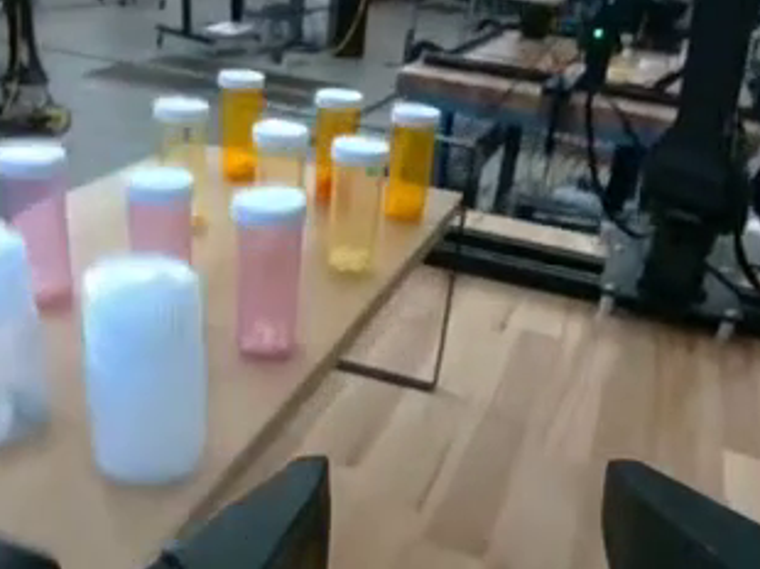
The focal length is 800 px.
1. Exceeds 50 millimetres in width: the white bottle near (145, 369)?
No
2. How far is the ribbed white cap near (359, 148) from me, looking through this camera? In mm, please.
Approx. 355 millimetres
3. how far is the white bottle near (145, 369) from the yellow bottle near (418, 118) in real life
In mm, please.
Approx. 261 millimetres
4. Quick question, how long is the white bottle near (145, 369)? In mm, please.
Approx. 65 millimetres
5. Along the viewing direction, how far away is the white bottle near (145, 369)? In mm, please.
Approx. 213 millimetres
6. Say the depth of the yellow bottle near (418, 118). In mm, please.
Approx. 426 millimetres
